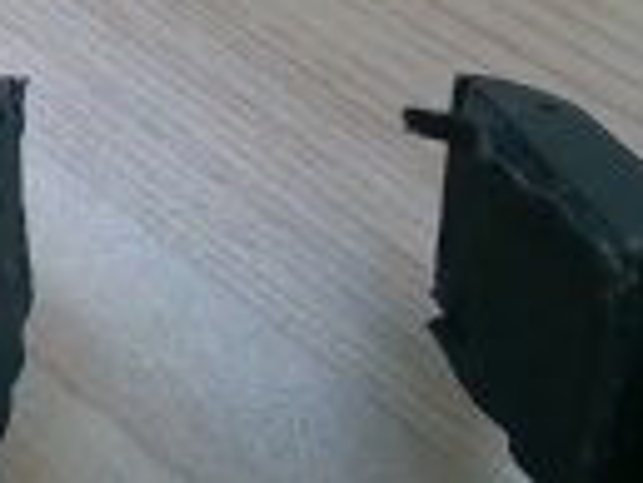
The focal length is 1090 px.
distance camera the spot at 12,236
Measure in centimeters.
I'd say 8.8 cm.

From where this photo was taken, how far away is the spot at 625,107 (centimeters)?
Its depth is about 13.6 cm.

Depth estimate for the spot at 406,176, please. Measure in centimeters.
It's 13.0 cm away.

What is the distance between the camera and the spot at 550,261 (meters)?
Maybe 0.082 m.

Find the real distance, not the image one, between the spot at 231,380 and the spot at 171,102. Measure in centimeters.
~3.5 cm

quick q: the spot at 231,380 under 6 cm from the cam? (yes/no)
no

